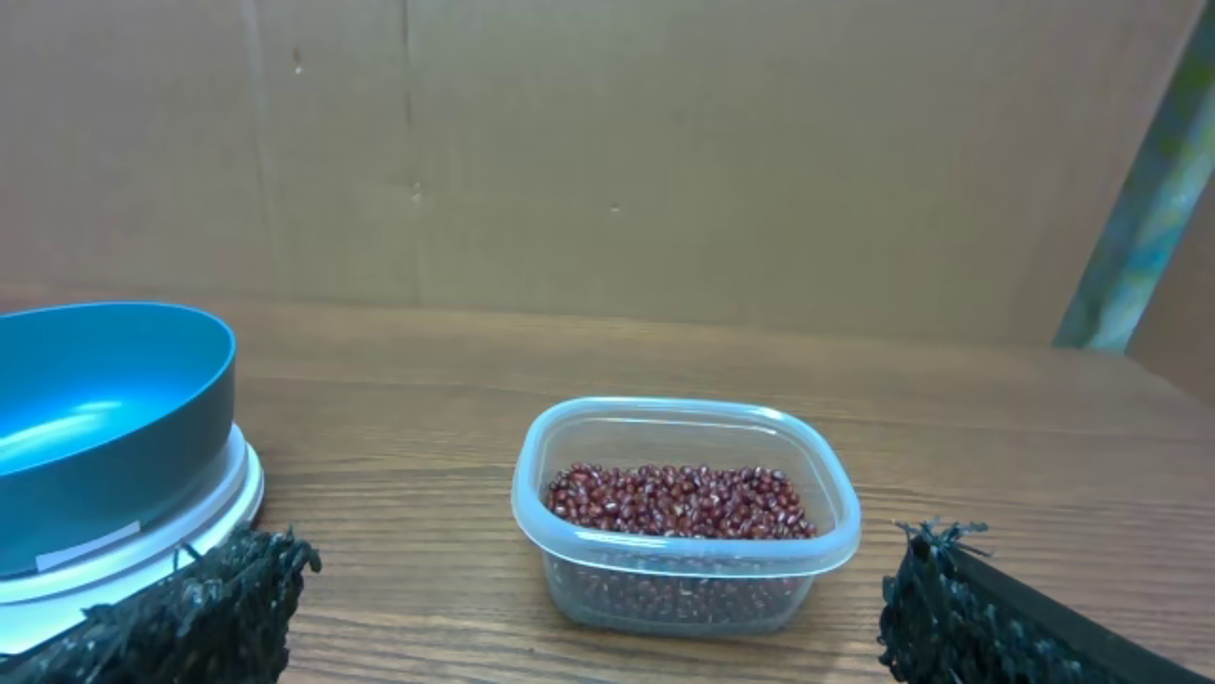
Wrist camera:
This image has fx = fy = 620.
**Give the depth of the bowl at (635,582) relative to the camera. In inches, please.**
about 10.4 in

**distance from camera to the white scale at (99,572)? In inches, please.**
about 10.4 in

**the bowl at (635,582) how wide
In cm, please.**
about 15.0 cm

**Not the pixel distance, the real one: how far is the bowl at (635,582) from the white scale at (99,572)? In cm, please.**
about 23.1 cm

